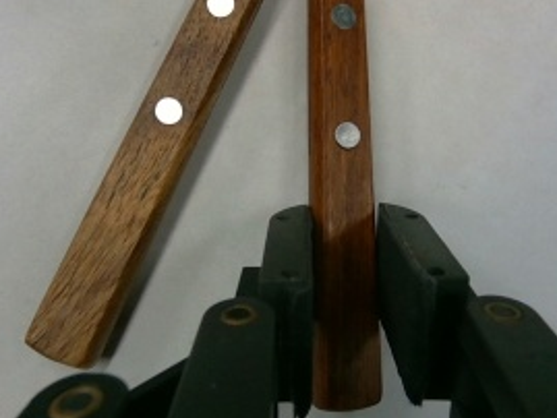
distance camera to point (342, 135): 9.0 centimeters.
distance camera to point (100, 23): 11.6 centimeters.
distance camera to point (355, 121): 9.1 centimeters.
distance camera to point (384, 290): 8.7 centimeters.
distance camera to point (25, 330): 11.3 centimeters.
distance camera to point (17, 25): 11.7 centimeters.
